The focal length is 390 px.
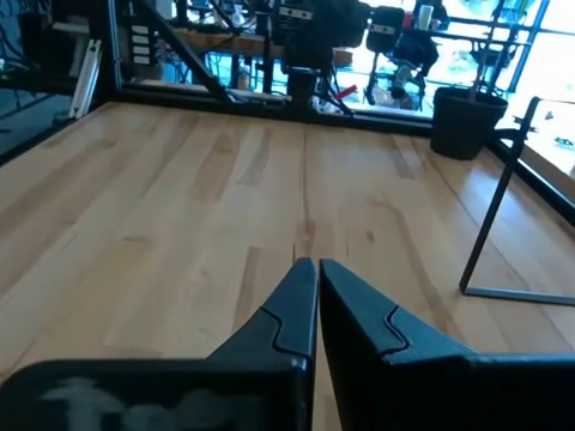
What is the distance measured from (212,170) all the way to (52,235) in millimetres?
213

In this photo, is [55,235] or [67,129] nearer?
[55,235]

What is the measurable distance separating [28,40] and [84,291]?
66.4 centimetres

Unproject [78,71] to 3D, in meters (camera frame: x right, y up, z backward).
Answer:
(-0.396, 0.273, -0.728)

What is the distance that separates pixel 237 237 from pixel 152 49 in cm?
51.7

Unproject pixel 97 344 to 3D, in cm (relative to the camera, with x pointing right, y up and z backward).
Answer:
(-13.2, -9.0, -27.0)

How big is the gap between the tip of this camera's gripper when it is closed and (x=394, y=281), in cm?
27.3

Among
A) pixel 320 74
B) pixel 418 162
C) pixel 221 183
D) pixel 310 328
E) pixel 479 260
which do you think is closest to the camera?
pixel 310 328

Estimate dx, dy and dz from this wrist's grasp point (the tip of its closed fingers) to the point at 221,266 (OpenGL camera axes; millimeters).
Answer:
(-71, -29, -246)

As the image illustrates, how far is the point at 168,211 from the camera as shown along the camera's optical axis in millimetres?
426

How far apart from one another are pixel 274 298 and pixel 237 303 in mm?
247

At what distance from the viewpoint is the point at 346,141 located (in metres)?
0.68

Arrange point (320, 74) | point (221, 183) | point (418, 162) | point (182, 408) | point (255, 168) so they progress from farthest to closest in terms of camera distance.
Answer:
point (320, 74) > point (418, 162) > point (255, 168) > point (221, 183) > point (182, 408)

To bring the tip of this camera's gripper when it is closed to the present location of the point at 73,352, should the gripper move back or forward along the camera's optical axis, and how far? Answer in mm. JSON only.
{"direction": "forward", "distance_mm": 153}

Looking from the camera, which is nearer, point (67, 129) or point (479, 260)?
point (479, 260)

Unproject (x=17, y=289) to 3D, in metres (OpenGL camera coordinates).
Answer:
(-0.214, -0.058, -0.305)

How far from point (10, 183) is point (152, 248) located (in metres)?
0.21

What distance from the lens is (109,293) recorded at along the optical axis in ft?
1.02

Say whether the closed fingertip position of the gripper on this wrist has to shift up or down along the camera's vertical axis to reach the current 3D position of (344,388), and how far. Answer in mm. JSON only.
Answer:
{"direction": "down", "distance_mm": 19}

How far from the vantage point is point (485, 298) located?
1.164 ft

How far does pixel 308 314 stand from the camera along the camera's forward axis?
7.2cm

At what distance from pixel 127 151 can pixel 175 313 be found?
0.33m

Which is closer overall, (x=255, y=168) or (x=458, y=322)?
(x=458, y=322)

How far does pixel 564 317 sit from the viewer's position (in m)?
0.34

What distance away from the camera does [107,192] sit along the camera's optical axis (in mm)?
447

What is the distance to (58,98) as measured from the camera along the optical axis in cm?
73.7

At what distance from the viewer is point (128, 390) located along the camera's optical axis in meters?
0.03
